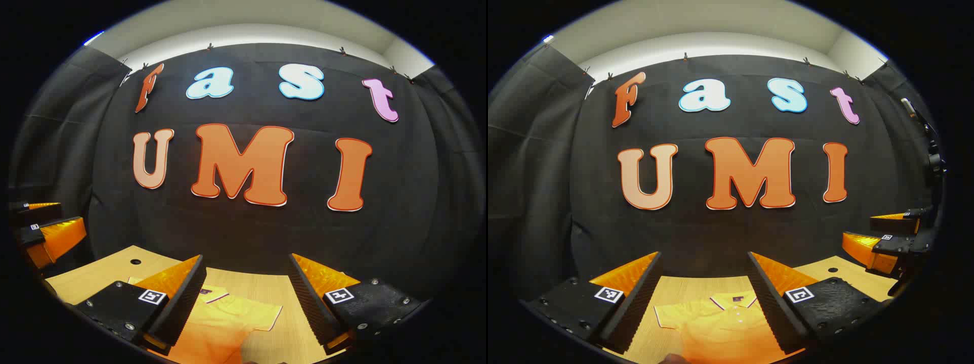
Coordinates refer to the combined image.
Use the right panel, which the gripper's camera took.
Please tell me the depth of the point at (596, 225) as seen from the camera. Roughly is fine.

59 cm

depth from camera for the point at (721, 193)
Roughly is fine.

66 cm

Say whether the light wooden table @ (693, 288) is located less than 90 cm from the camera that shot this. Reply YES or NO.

YES

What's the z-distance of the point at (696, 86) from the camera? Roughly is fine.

69 cm

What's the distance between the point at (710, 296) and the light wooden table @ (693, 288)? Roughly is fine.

10 cm

